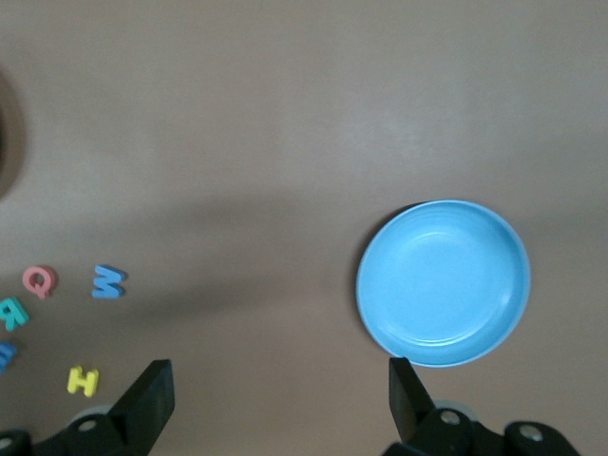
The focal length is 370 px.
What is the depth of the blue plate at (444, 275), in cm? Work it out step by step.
Physical span ~ 19.8 cm
Opposite edges: (356, 283), (529, 283)
Span in the image = 529 - 356 = 173 px
Depth = focal length * physical span / span in the image = 370 * 19.8 / 173 = 42.3 cm
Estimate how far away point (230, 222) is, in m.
0.428
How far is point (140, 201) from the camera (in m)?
0.423
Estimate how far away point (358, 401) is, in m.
0.461
